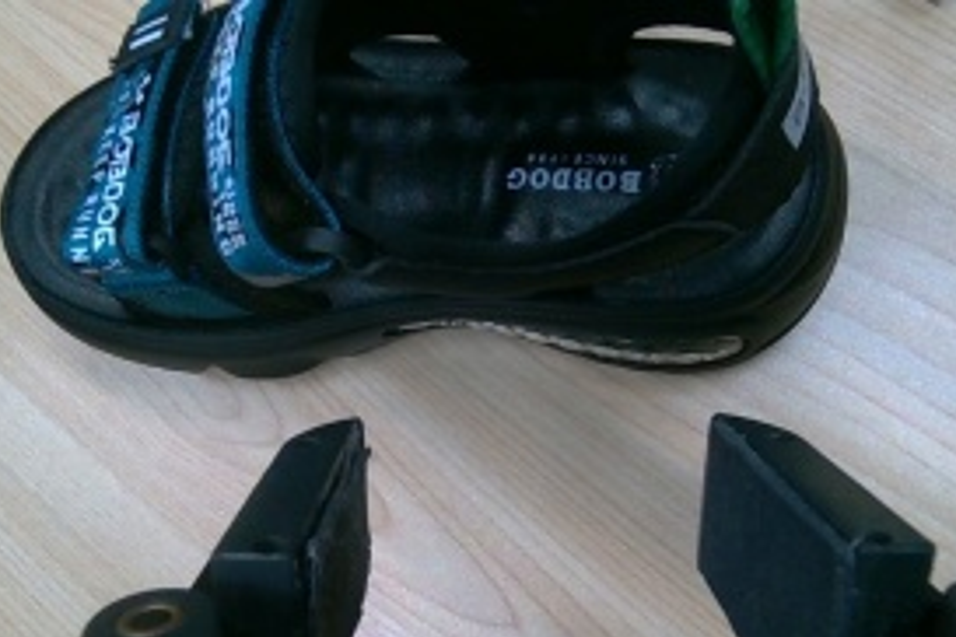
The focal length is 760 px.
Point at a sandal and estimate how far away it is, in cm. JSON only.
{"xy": [302, 229], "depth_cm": 11.8}
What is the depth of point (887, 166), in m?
0.181
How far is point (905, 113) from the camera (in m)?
0.182
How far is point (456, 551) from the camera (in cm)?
18.6
